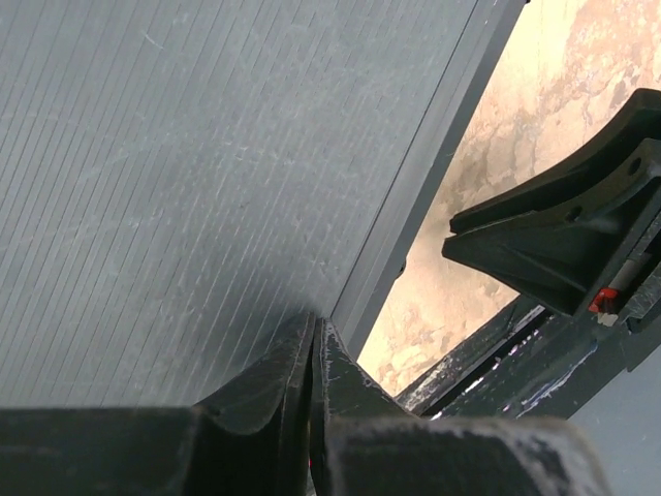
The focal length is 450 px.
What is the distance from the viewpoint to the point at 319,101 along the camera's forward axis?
0.16 metres

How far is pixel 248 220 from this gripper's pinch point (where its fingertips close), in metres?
0.04

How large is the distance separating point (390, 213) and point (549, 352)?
293mm

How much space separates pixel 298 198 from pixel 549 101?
253 mm

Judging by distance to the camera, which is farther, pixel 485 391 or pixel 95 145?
pixel 485 391

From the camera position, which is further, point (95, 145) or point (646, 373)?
point (646, 373)

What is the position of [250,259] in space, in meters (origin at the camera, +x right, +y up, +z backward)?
(-0.028, -0.004, -0.160)

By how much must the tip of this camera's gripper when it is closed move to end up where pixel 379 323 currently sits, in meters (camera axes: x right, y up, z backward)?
(0.040, -0.029, -0.170)

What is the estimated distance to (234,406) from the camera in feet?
0.25

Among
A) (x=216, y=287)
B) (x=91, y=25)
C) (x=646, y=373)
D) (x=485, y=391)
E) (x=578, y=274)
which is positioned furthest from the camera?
(x=646, y=373)

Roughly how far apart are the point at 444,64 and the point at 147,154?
114mm

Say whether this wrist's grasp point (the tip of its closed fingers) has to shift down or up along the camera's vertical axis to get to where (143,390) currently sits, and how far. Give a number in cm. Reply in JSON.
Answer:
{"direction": "down", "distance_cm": 2.4}

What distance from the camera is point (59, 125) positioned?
0.435 ft

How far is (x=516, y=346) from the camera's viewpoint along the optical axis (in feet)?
1.23

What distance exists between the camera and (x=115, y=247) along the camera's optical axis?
0.14m

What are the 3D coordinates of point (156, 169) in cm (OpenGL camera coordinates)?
(-5.6, 2.5, -14.4)

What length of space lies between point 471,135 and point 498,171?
0.04 meters

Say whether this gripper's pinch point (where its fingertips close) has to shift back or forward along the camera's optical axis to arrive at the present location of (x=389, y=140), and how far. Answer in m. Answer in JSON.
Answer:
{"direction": "forward", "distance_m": 0.021}

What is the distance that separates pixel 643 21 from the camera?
1.106 ft

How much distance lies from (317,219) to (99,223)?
0.07 metres

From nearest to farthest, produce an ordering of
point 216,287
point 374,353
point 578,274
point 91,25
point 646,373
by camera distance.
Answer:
point 91,25
point 216,287
point 578,274
point 374,353
point 646,373

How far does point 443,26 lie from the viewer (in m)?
0.17

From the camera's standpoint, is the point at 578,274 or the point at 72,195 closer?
the point at 72,195

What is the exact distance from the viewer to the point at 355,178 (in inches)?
6.63

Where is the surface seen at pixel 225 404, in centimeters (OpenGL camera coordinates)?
(-1.8, -2.7, -7.6)

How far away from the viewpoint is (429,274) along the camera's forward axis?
32.3 cm

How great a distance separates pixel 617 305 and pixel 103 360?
23.2cm
